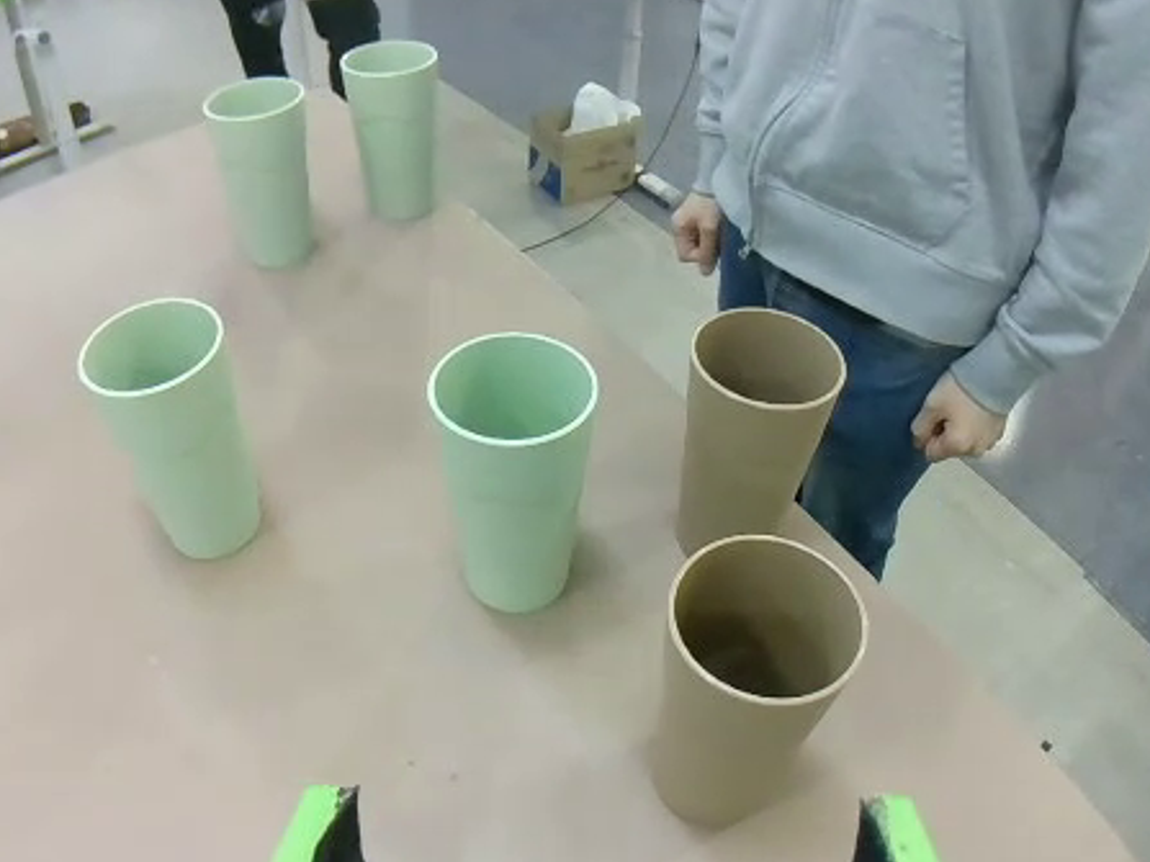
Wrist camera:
Operator: The free mint cup near (513,394) — how wide is it in reality?
Robot: 73 mm
Operator: What does the free mint cup near (513,394) measure lengthwise?
Robot: 163 mm
Operator: i need the depth for the tan cup near (765,639)
Robot: 457 mm
